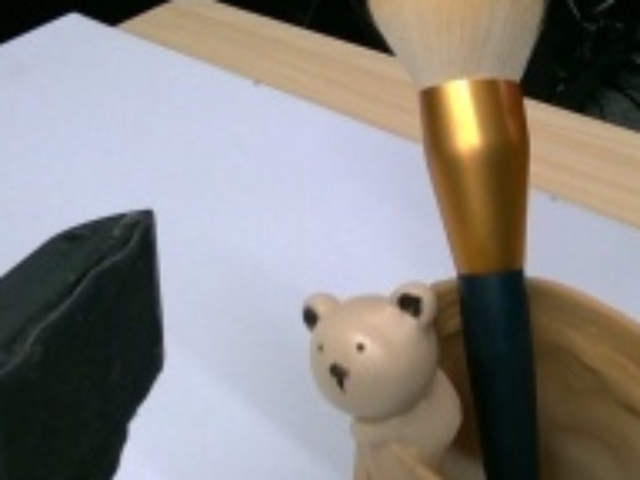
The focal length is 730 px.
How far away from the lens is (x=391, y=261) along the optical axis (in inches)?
12.08

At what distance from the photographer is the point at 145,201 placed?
0.364 meters

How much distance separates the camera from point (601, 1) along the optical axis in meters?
1.423

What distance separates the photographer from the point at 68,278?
0.246 ft

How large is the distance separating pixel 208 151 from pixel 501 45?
24.5 centimetres

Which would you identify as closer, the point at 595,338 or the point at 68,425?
the point at 68,425

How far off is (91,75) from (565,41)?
44.31 inches

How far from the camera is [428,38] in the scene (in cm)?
16.3

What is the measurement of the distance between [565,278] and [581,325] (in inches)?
4.29

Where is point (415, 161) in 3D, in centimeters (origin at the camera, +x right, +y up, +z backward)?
(4.8, 3.9, -35.6)

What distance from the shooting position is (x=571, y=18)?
4.489 feet

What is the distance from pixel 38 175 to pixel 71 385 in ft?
1.135

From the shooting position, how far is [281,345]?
0.283 m

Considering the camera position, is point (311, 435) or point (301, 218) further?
point (301, 218)

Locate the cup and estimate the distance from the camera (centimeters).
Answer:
(631, 448), 19.4 centimeters

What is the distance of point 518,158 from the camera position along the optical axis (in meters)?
0.168

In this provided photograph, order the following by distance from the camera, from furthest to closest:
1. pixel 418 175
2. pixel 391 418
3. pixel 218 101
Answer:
pixel 218 101 > pixel 418 175 > pixel 391 418

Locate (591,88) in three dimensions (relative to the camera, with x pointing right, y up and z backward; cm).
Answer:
(56.8, 31.7, -144.9)
